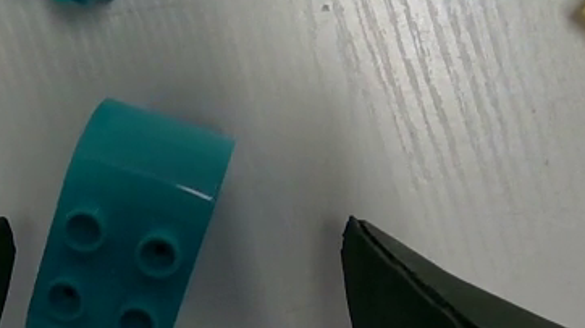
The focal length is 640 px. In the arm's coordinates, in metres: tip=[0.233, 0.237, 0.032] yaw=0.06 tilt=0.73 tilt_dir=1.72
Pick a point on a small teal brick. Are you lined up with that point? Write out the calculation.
Small teal brick: at (146, 170)
Where the gripper would land if lowered straight down: (175, 233)
Error right in the image ≈ -0.005 m
Error up in the image ≈ 0.017 m
Image right, in the arm's axes = (cos(yaw), sin(yaw)) = (cos(0.06), sin(0.06)) = (0.998, 0.060)
Image up, in the arm's axes = (-sin(yaw), cos(yaw)) = (-0.060, 0.998)
Move = error right · image right + error up · image up = -0.005 · (0.998, 0.060) + 0.017 · (-0.060, 0.998) = (-0.006, 0.017) m
Goal = tip + move = (0.233, 0.237) + (-0.006, 0.017) = (0.227, 0.254) m
Distance to move = √((-0.006)² + 0.017²) = 0.018 m
Lined up (within 0.02 m)? 0.018 < 0.02, so yes
